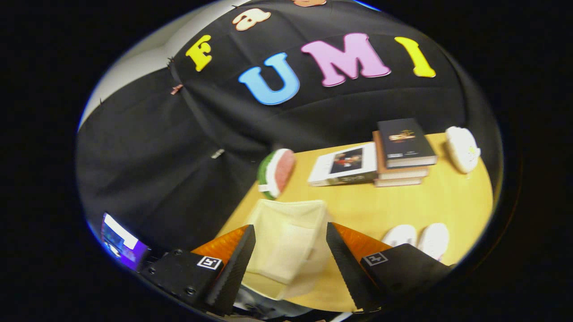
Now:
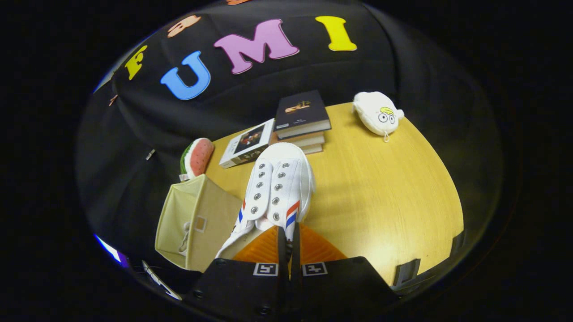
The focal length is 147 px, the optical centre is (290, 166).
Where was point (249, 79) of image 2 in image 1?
[339, 94]
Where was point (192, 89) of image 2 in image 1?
[277, 94]
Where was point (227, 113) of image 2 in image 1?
[314, 127]
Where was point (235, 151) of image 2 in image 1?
[331, 171]
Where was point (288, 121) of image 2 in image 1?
[399, 151]
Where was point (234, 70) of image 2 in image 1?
[326, 82]
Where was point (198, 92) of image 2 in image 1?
[283, 99]
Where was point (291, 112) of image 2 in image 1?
[398, 141]
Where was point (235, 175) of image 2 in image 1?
[326, 197]
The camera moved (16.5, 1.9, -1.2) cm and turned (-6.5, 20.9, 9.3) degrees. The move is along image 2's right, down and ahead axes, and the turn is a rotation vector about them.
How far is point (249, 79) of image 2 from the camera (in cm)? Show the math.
Same point in image 1: (339, 94)
Lens distortion: too large to triangulate
Depth ≈ 58.3 cm
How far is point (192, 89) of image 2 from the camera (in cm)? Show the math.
Same point in image 1: (277, 94)
Lens distortion: too large to triangulate
Depth ≈ 55.9 cm
